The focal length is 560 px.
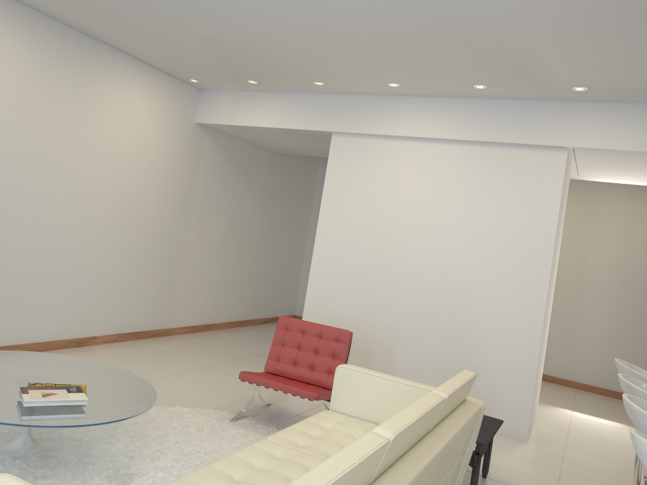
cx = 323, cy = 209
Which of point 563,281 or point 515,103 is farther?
point 563,281

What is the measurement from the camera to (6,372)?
11.6ft

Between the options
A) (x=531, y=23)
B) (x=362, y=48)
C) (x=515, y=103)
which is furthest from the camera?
(x=515, y=103)

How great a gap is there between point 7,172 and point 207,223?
2943 millimetres

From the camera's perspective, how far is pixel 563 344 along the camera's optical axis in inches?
323

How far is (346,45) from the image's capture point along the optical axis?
4724 mm

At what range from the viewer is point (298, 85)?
20.5ft

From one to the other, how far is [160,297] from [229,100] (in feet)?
8.57

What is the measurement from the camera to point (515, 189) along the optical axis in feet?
17.8

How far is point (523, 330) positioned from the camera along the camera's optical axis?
5258 mm

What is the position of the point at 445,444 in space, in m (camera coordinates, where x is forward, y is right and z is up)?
(2.52, 0.55, -1.06)

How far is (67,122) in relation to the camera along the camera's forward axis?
18.1 ft

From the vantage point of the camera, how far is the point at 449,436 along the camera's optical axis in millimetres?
2624

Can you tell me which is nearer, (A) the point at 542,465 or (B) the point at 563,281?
(A) the point at 542,465

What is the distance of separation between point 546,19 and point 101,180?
4.57 metres

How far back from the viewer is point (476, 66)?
186 inches

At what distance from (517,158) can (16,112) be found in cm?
470

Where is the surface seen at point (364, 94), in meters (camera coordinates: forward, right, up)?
(6.16, 0.45, 1.27)

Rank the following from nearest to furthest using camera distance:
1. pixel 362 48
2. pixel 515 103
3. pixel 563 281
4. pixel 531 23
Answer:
pixel 531 23 < pixel 362 48 < pixel 515 103 < pixel 563 281

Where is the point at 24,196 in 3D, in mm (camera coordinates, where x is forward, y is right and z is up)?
(5209, -2780, 125)

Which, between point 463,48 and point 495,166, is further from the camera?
point 495,166

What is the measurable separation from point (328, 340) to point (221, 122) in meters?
3.39

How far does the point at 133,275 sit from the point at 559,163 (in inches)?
188
